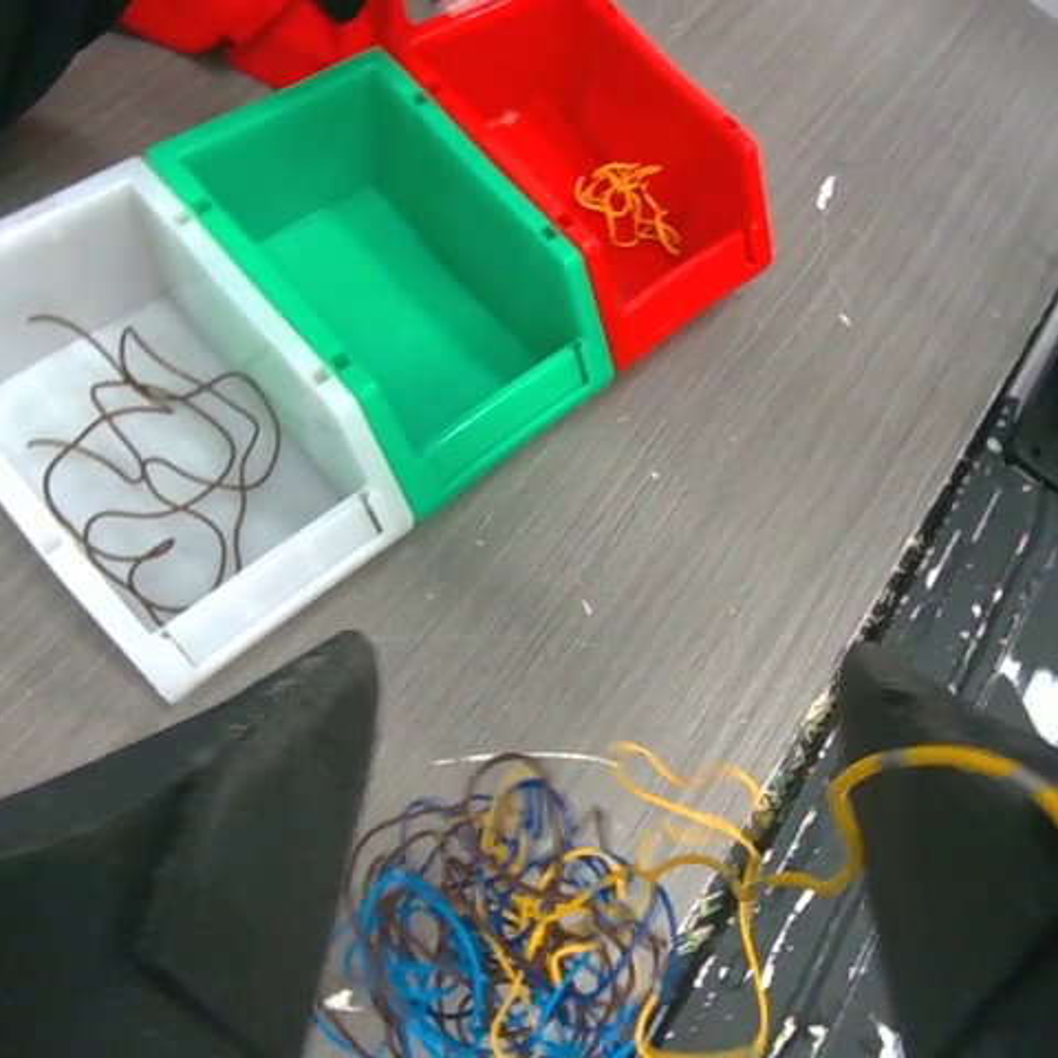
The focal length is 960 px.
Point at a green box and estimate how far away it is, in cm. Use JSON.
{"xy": [393, 243], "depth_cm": 48.5}
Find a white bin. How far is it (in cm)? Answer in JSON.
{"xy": [100, 258], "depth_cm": 39.5}
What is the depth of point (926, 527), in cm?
51.9
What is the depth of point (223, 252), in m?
0.378
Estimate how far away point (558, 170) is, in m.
0.527
